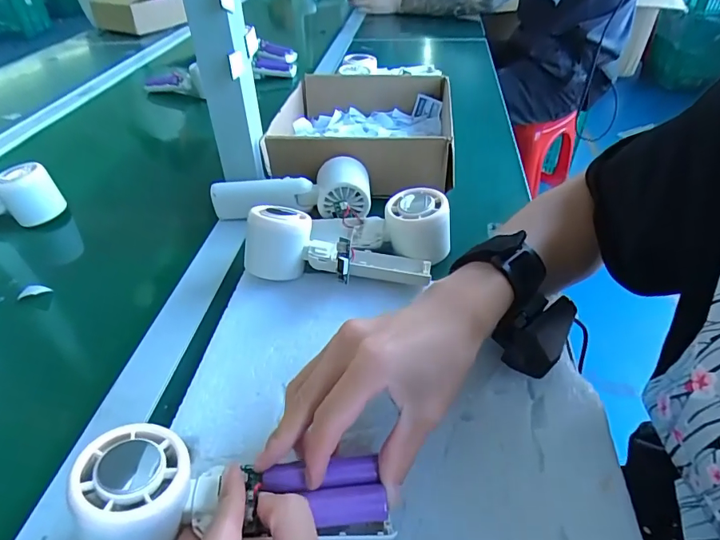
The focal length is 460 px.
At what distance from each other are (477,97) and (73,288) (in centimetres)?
108.2

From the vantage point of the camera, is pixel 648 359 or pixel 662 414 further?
pixel 648 359

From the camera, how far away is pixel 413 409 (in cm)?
25.1

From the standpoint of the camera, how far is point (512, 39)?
1513 millimetres

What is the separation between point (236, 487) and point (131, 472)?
0.05 m

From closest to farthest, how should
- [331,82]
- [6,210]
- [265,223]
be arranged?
[265,223] → [6,210] → [331,82]

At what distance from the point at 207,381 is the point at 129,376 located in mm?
69

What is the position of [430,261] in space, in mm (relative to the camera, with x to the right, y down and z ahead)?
(63, -8, 421)

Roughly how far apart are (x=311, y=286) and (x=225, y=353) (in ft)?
0.31

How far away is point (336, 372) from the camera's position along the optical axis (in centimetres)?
24.3

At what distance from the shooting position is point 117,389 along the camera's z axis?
0.33 meters

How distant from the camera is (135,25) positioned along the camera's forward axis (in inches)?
43.89

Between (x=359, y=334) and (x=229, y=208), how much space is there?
11.42 inches

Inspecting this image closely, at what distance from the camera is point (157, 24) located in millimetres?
1156

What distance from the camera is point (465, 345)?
0.889ft

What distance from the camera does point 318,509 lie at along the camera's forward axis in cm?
23.8

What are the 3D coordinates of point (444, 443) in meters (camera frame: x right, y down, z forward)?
(0.053, 0.109, 0.290)

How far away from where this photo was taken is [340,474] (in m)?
0.25

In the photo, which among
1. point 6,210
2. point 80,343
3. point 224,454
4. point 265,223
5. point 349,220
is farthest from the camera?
point 80,343

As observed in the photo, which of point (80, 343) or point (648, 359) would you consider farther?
point (80, 343)

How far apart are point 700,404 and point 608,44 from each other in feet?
4.28

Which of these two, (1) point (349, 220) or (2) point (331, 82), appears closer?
(1) point (349, 220)

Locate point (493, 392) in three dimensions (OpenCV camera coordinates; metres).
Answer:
(0.090, 0.084, 0.318)
